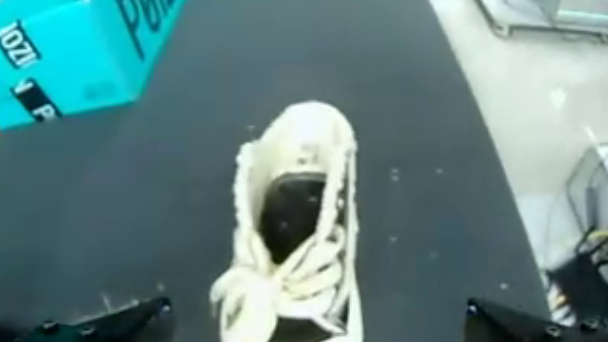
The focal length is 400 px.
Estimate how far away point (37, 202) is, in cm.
37.6
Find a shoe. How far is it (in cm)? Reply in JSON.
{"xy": [287, 299], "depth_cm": 22.6}
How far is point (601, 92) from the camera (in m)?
1.510
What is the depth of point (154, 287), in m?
0.312
